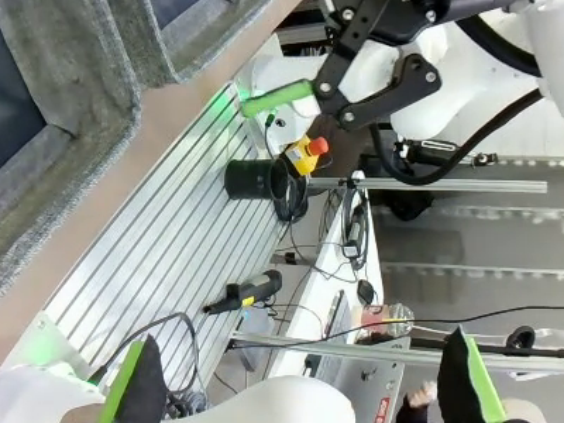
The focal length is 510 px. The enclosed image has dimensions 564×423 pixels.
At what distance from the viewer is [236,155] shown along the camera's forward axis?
1.01 m

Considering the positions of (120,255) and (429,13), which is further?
(120,255)

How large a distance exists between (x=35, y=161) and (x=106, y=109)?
76mm

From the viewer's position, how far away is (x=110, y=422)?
0.10m

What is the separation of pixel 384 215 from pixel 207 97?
3197 mm

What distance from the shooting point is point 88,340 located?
0.65m

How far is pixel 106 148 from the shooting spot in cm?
39.3

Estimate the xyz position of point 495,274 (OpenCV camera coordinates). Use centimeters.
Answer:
(139.4, 40.6, 313.0)

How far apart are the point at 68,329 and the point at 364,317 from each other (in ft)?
3.19

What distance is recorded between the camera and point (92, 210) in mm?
473

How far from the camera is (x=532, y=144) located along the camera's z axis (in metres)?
3.80

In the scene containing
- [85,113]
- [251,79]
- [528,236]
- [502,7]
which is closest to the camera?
[502,7]

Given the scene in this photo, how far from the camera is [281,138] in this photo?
43.59 inches

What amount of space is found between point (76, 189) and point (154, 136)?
0.708ft

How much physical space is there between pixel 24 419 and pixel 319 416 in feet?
1.05

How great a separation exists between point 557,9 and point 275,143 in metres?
0.87

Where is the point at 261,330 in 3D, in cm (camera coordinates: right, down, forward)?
(-4.3, 25.5, 107.5)

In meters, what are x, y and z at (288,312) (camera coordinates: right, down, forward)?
(0.014, 0.219, 1.099)

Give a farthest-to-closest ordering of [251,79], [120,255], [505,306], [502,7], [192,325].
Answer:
[505,306] → [251,79] → [192,325] → [120,255] → [502,7]

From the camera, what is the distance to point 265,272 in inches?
44.71

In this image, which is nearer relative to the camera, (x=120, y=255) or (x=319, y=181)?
(x=120, y=255)

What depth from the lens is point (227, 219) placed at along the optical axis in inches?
38.94

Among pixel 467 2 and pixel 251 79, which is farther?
pixel 251 79
